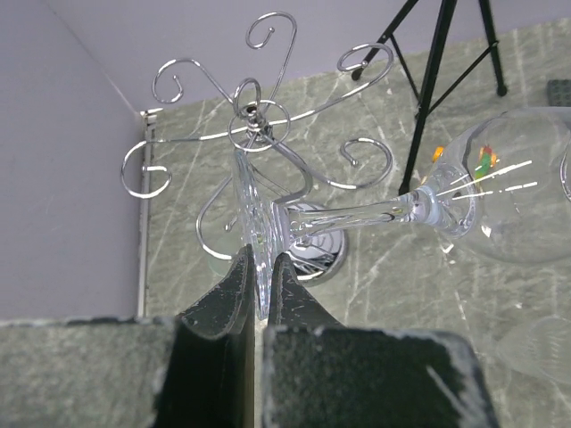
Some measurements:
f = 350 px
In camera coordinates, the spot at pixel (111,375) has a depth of 3 centimeters.
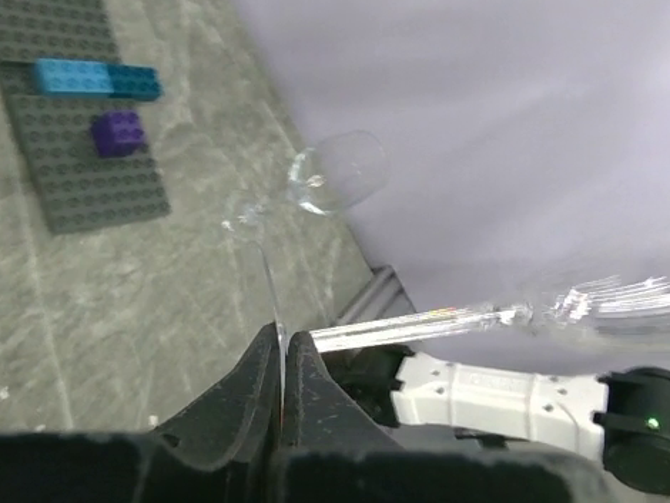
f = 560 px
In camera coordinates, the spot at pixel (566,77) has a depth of 66 centimeters.
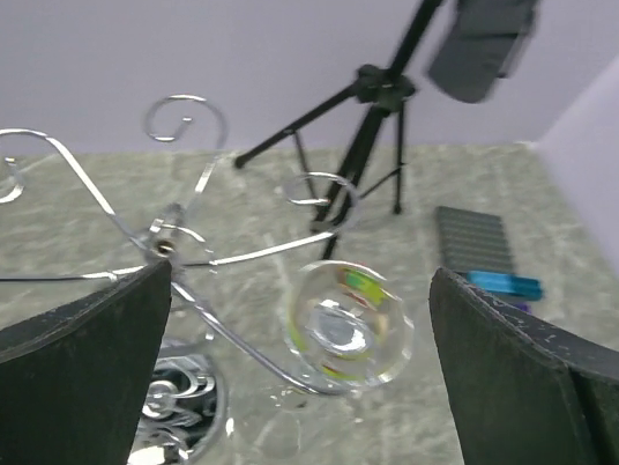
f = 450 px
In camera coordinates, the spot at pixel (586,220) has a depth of 90 centimeters.
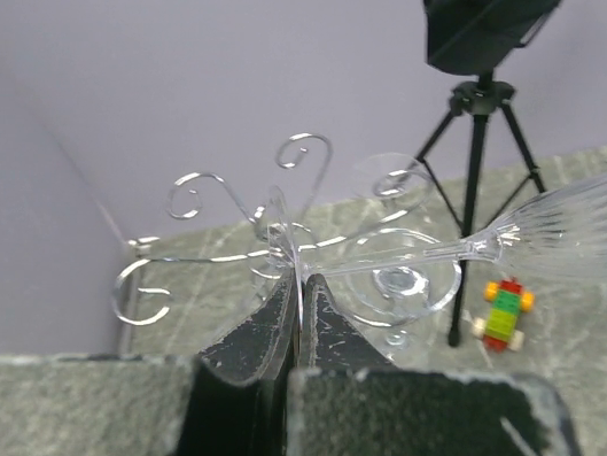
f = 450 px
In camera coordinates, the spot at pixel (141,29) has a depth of 60 centimeters.
